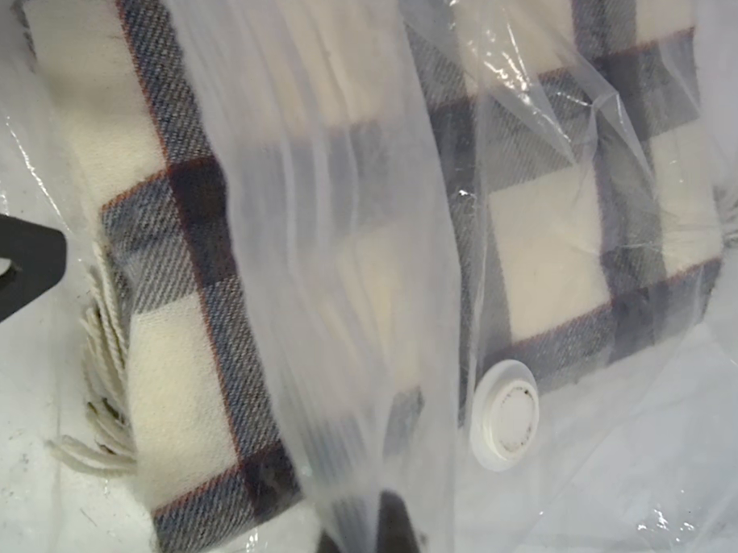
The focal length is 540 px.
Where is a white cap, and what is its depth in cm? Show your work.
Position in the image: (502, 417)
Opposite edges: (504, 360), (504, 469)
Span in the image = 469 − 360 = 109 px
Real span ≈ 6.9 cm
Depth = focal length × real span / span in the image = 540 × 6.9 / 109 = 34.2 cm
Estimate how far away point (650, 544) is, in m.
0.40
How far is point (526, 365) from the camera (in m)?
0.32
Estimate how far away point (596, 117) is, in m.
0.31
